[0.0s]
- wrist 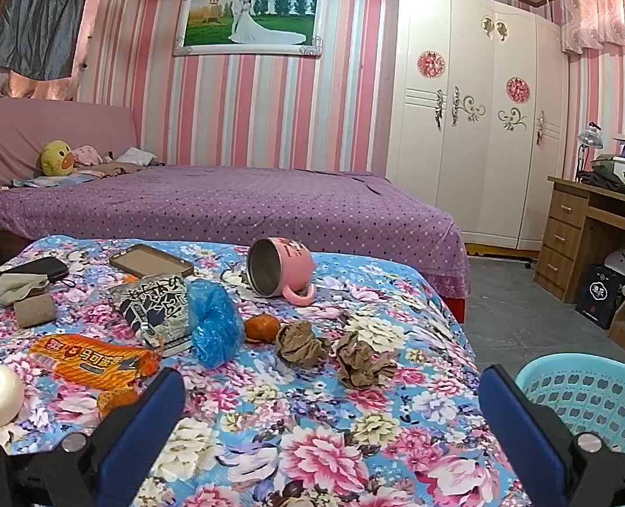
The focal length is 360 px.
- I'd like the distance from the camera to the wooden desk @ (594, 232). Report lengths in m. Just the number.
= 1.61
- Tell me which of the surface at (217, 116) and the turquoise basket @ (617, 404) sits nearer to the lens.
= turquoise basket @ (617, 404)
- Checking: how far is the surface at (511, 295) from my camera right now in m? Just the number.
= 1.86
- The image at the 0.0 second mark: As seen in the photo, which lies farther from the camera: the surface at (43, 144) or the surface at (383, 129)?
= surface at (383, 129)
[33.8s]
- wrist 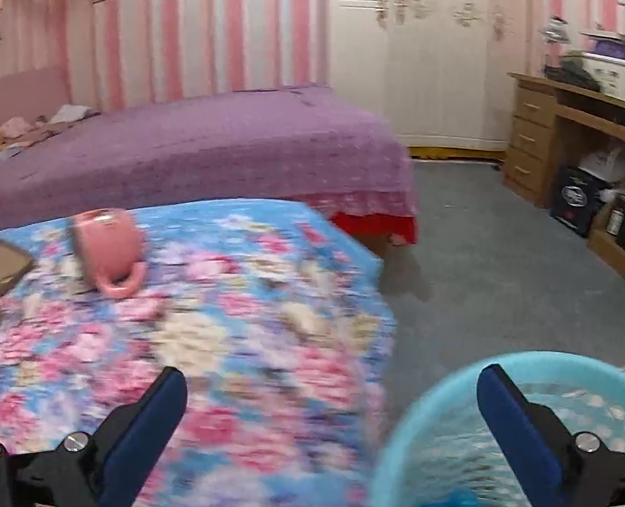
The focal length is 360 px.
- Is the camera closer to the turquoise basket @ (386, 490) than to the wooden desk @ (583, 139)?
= yep
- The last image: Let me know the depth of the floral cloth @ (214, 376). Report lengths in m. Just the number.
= 0.22
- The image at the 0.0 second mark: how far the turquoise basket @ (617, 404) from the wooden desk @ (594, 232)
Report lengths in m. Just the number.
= 1.87
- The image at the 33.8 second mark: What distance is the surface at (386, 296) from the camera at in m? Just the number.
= 1.10
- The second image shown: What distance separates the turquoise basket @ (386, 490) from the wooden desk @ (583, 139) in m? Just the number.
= 2.11
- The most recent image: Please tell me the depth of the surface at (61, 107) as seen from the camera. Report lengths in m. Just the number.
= 2.23
